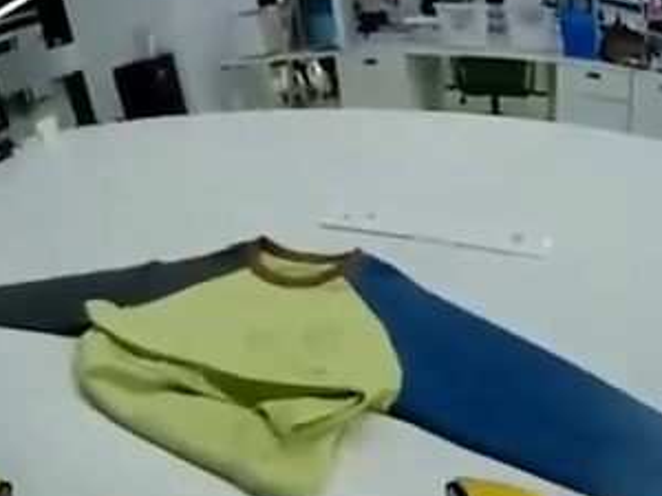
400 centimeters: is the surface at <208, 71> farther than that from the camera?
no

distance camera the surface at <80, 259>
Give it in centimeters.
Estimated at 60.9 centimeters.

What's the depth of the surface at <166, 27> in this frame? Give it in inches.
I'd estimate 103.4 inches.

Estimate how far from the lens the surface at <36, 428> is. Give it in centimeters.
It's about 33.5 centimeters away.

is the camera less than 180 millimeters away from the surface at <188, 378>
no

